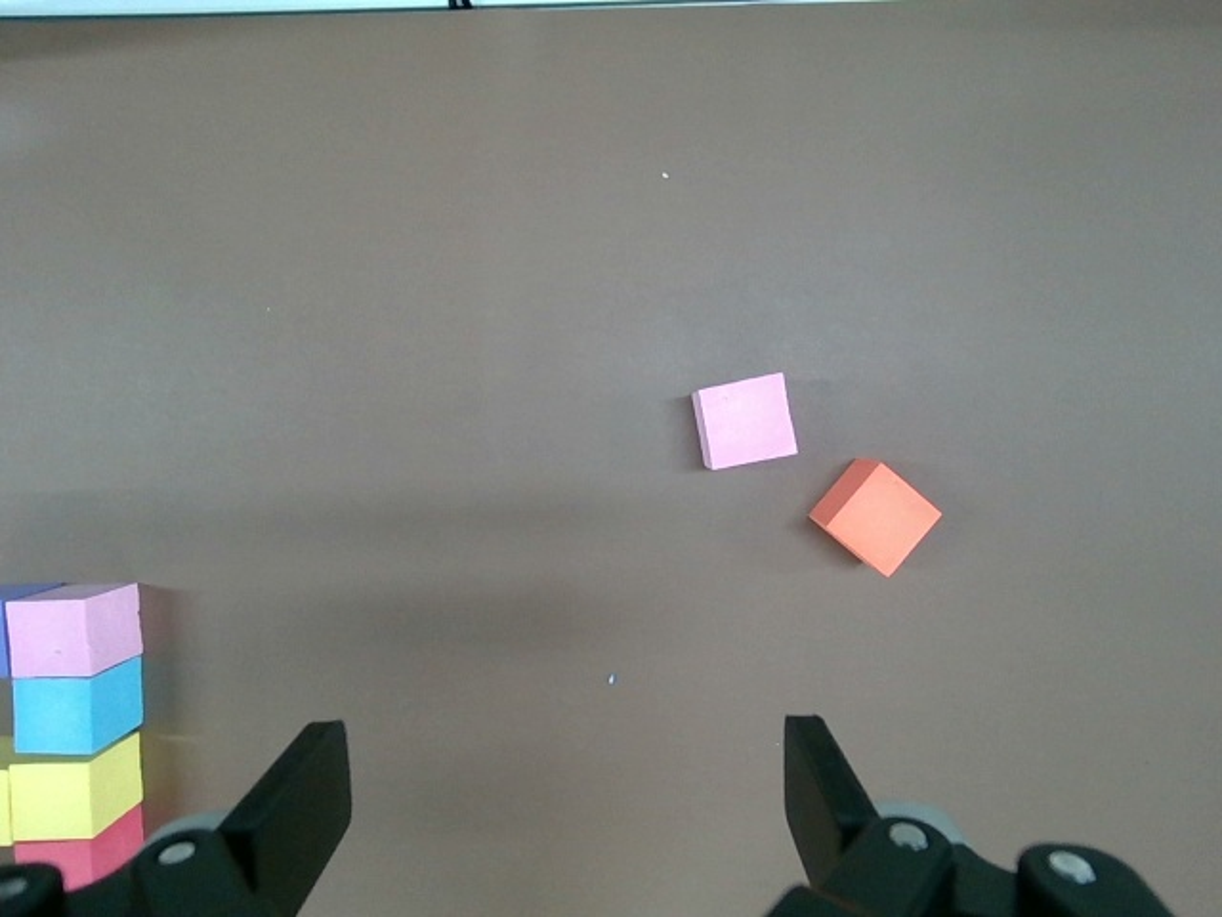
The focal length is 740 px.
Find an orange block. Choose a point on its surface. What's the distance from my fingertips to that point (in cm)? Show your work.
Where the fingertips would meet: pixel (566, 730), depth ≈ 16.4 cm
Orange block: pixel (877, 518), depth ≈ 53.6 cm
Forward = object depth - fingertip depth = 53.6 - 16.4 = 37.2 cm
Right of the fingertips ≈ 20.1 cm
Down from the fingertips ≈ -1.8 cm
Total distance = √(forward² + right² + down²) = √(37.2² + 20.1² + (-1.8)²) = 42.3 cm
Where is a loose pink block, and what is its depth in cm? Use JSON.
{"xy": [745, 423], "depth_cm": 53.7}
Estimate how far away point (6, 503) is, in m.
0.62
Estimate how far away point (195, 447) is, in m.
0.61
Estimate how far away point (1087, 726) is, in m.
0.60
